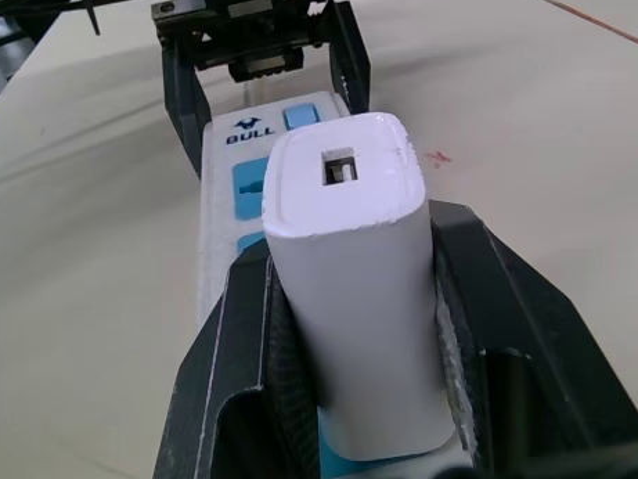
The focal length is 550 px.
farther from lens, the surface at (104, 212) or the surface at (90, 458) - the surface at (104, 212)
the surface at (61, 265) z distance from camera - 21.7 cm
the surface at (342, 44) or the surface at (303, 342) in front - the surface at (303, 342)
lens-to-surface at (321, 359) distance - 7.8 cm
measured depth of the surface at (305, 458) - 7.1 cm
